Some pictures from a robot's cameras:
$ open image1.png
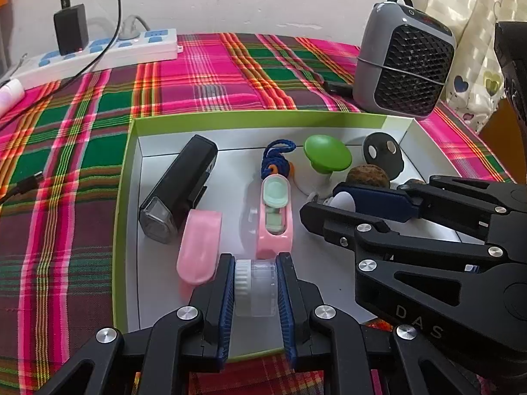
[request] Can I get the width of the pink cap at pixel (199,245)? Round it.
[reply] 2 cm
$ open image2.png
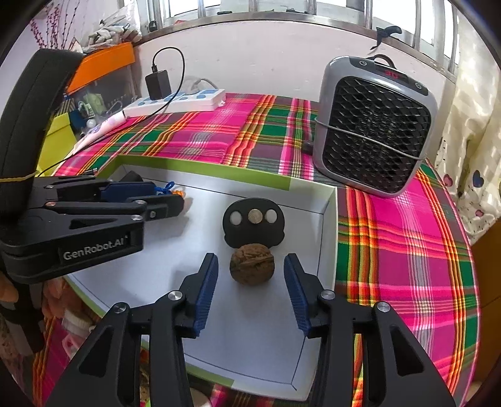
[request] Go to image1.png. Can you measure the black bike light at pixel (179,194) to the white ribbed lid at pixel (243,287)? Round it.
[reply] 6 cm
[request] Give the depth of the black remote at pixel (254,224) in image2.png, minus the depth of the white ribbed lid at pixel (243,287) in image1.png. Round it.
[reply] 3 cm
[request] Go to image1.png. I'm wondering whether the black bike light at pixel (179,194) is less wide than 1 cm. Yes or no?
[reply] no
